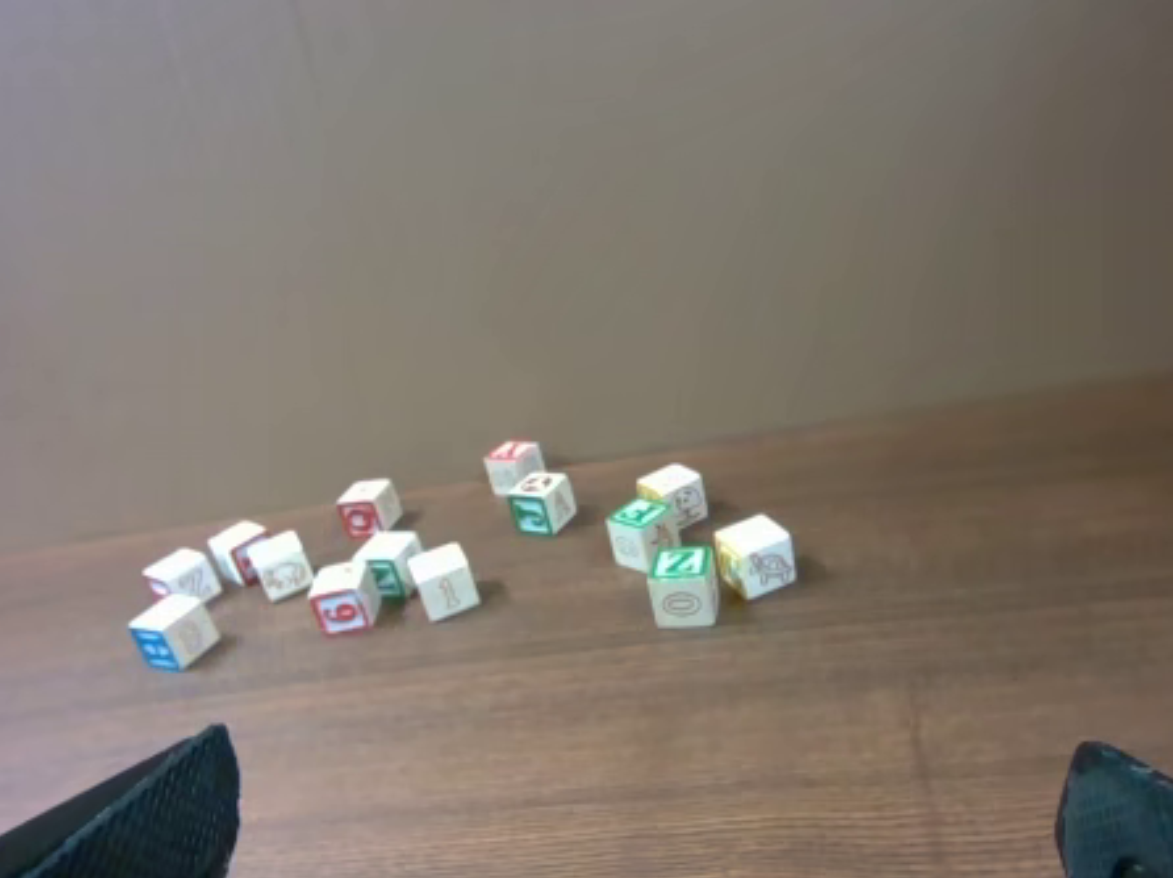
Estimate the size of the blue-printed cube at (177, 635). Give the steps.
Physical span ≈ 4.1 cm
Edge pixels: (155, 602), (195, 661)
Apparent span = √((195 − 155)² + (661 − 602)²) = 71 px
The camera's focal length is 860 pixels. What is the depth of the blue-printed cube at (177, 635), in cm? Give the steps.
Distance from the camera = focal length × physical span / apparent span = 860 × 4.1 / 71 = 49.7 cm
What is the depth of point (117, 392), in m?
0.638
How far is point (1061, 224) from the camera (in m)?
0.554
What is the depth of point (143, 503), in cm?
68.1
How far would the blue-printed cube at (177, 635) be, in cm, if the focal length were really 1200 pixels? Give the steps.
Distance from the camera = focal length × physical span / apparent span = 1200 × 4.1 / 71 = 69.3 cm
